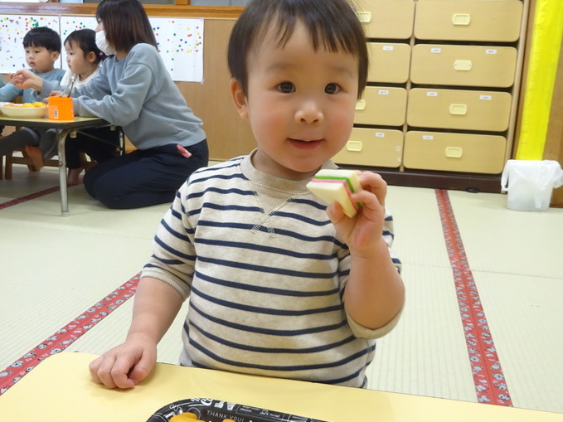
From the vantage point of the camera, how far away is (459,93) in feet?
11.1

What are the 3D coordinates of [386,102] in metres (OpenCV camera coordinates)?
(0.61, -0.63, 3.45)

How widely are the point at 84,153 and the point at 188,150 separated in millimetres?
959

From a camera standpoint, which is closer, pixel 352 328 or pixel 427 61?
pixel 352 328

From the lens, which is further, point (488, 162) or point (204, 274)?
point (488, 162)

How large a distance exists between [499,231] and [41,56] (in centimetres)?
266

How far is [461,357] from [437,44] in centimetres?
240

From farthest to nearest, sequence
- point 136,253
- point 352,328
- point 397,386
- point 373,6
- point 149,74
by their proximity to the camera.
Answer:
point 373,6, point 149,74, point 136,253, point 397,386, point 352,328

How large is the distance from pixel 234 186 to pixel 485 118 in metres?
3.02

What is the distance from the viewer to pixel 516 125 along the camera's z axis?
3.39m

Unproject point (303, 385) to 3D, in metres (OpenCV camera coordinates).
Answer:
(0.02, 0.15, 0.51)

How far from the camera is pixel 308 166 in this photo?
0.59 metres

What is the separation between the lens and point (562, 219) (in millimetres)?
2825

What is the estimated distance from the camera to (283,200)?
651 mm

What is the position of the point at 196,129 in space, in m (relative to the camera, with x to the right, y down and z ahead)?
(-0.43, -0.40, 2.93)

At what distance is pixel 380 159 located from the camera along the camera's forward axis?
3534mm

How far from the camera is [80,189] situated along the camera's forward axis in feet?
10.5

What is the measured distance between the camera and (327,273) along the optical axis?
2.04 ft

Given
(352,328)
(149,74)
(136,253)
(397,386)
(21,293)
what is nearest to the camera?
(352,328)

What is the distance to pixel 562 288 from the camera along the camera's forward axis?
1.85 metres

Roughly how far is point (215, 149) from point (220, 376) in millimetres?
3556

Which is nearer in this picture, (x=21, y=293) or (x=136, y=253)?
(x=21, y=293)

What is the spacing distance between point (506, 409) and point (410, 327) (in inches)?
43.7
